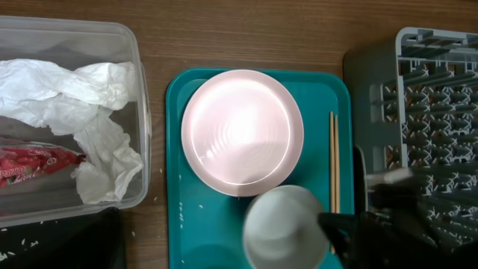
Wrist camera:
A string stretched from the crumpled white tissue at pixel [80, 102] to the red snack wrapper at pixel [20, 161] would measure 86 millimetres.
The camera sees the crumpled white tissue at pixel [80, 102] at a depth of 290 millimetres.
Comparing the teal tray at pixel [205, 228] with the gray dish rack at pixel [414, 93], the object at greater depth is the gray dish rack.
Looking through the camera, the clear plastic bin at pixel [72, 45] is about 280 millimetres away.
